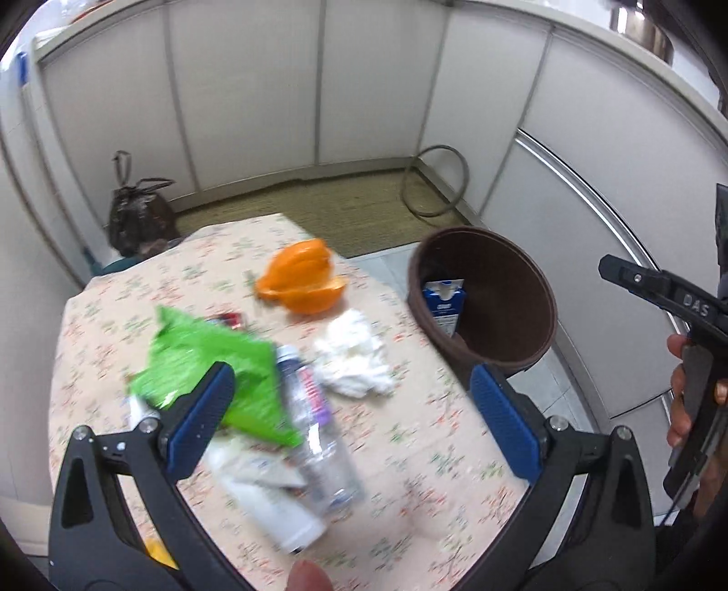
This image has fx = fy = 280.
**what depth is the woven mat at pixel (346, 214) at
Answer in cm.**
86.5 cm.

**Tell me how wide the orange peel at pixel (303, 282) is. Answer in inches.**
4.0 in.

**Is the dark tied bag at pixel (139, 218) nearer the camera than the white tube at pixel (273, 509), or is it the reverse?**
The white tube.

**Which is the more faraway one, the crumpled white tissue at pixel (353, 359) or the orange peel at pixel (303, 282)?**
The orange peel.

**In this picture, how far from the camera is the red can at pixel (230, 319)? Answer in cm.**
29.3 cm.

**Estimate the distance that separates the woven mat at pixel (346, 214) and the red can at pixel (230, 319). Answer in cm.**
64.2 cm.

